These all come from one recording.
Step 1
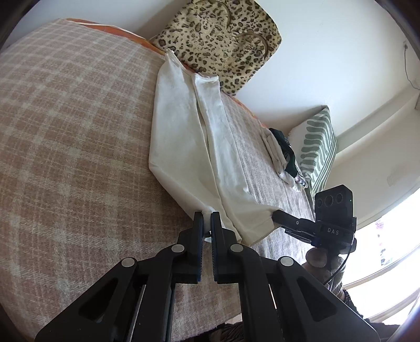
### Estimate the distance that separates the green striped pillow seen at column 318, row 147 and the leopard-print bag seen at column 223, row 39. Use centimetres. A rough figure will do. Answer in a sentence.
The green striped pillow seen at column 318, row 147 and the leopard-print bag seen at column 223, row 39 are 78 cm apart.

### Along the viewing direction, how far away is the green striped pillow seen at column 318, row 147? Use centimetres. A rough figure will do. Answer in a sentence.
Judging by eye, the green striped pillow seen at column 318, row 147 is 80 cm from the camera.

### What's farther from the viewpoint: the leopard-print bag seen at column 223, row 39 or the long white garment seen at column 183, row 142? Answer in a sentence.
In this photo, of the leopard-print bag seen at column 223, row 39 and the long white garment seen at column 183, row 142, the more distant one is the leopard-print bag.

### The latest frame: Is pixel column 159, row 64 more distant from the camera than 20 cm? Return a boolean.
True

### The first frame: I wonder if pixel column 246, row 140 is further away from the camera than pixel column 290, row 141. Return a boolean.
False

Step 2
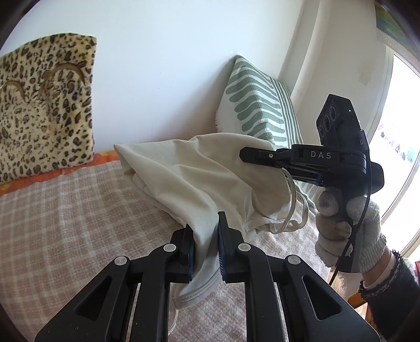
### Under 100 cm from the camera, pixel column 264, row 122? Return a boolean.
True

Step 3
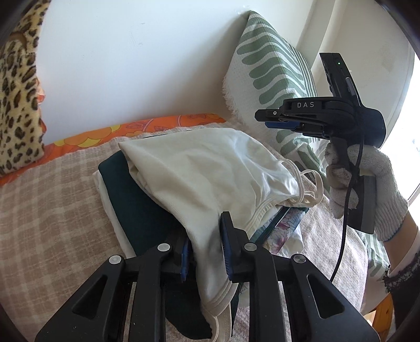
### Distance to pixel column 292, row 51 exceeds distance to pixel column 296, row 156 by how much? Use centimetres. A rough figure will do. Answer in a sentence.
The camera's distance to pixel column 292, row 51 is greater than its distance to pixel column 296, row 156 by 9 cm.

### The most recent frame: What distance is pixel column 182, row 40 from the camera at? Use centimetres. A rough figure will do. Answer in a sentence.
The camera depth at pixel column 182, row 40 is 32 cm.

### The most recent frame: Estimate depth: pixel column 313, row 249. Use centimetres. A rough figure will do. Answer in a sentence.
The z-distance from the camera to pixel column 313, row 249 is 21 cm.

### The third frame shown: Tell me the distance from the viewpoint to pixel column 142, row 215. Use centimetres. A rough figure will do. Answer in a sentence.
The depth of pixel column 142, row 215 is 11 cm.

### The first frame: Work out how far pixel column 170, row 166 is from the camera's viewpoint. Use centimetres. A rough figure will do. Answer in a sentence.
The estimated depth of pixel column 170, row 166 from the camera is 20 cm.

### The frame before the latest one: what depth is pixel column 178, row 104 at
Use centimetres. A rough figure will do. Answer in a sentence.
From where the picture was taken, pixel column 178, row 104 is about 58 cm away.

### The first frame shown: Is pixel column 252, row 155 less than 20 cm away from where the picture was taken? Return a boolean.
False

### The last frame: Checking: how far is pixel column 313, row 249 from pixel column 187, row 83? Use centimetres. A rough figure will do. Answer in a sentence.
In the real scene, pixel column 313, row 249 and pixel column 187, row 83 are separated by 52 cm, point to point.

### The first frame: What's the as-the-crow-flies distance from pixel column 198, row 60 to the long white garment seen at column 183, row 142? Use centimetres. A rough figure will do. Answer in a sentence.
The direct distance between pixel column 198, row 60 and the long white garment seen at column 183, row 142 works out to 38 cm.

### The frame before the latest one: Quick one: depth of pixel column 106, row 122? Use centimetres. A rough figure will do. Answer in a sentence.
Pixel column 106, row 122 is at a depth of 43 cm.

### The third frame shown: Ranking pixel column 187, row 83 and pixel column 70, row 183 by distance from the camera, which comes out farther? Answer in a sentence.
Of pixel column 187, row 83 and pixel column 70, row 183, the one farther from the camera is pixel column 187, row 83.

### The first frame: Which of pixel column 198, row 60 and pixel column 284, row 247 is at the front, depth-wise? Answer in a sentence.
Weighing pixel column 198, row 60 against pixel column 284, row 247 for camera distance, the nearer is pixel column 284, row 247.

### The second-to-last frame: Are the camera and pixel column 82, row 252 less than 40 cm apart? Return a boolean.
True

